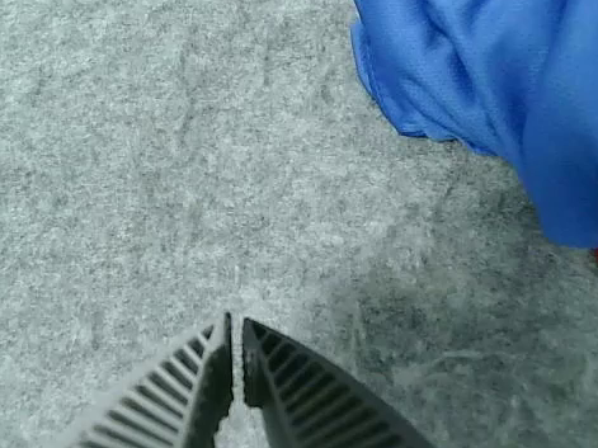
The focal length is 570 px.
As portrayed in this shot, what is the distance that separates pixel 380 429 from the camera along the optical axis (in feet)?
0.305

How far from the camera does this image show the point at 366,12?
0.158 m

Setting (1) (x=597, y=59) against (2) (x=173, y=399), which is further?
(1) (x=597, y=59)

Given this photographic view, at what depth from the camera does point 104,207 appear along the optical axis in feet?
0.639

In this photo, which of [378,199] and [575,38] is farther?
[378,199]

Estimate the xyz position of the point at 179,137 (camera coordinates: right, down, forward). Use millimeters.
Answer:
(-42, -30, 200)

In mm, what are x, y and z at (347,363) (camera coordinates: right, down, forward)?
(14, 41, 169)

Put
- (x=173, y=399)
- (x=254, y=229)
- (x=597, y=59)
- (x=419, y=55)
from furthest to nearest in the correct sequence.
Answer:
1. (x=254, y=229)
2. (x=419, y=55)
3. (x=597, y=59)
4. (x=173, y=399)

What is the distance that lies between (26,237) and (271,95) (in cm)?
9.7

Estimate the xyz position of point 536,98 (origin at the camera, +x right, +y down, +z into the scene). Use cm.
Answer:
(5.3, -2.8, 13.2)

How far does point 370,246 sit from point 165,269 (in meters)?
0.065

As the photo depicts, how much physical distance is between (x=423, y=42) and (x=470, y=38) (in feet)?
0.047

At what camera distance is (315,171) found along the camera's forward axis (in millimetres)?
189

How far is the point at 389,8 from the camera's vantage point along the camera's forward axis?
0.490 ft

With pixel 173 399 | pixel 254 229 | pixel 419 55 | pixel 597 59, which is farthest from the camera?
pixel 254 229

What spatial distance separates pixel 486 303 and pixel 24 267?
149mm

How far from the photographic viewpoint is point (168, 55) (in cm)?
21.1

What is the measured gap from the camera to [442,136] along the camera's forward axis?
0.578 feet

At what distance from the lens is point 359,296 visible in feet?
0.565

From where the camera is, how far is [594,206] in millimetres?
139

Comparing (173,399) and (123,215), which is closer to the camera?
(173,399)

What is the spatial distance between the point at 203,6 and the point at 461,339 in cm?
14.9

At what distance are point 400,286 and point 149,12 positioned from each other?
5.50 inches
